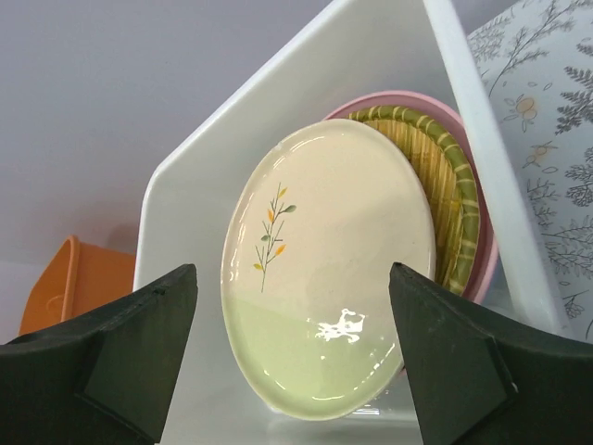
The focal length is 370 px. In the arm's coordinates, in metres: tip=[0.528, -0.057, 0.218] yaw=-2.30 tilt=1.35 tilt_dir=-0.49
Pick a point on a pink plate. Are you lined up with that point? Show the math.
Pink plate: at (486, 255)
Spot straight below the gripper: (404, 299)
Gap right in the picture ≈ 0.048 m
Gap up in the picture ≈ 0.016 m
Picture right, in the arm's axes = (cos(yaw), sin(yaw)) = (cos(-2.30), sin(-2.30)) = (-0.666, -0.746)
Picture up, in the arm's axes = (-sin(yaw), cos(yaw)) = (0.746, -0.666)
Move = gap right · picture right + gap up · picture up = 0.048 · (-0.666, -0.746) + 0.016 · (0.746, -0.666) = (-0.020, -0.046) m
Target = tip + move = (0.528, -0.057) + (-0.020, -0.046) = (0.508, -0.103) m
Distance to move = √((-0.020)² + (-0.046)²) = 0.050 m
Lined up (within 0.02 m)? 0.050 ≥ 0.02, so no
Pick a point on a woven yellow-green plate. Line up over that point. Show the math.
Woven yellow-green plate: at (433, 152)
Spot straight below the gripper: (404, 299)
Gap right in the picture ≈ 0.031 m
Gap up in the picture ≈ 0.080 m
Picture right, in the arm's axes = (cos(yaw), sin(yaw)) = (cos(-2.30), sin(-2.30)) = (-0.666, -0.746)
Picture up, in the arm's axes = (-sin(yaw), cos(yaw)) = (0.746, -0.666)
Move = gap right · picture right + gap up · picture up = 0.031 · (-0.666, -0.746) + 0.080 · (0.746, -0.666) = (0.039, -0.076) m
Target = tip + move = (0.528, -0.057) + (0.039, -0.076) = (0.567, -0.133) m
Distance to move = √(0.039² + (-0.076)²) = 0.085 m
Lined up before moving (within 0.02 m)? 0.085 ≥ 0.02, so no
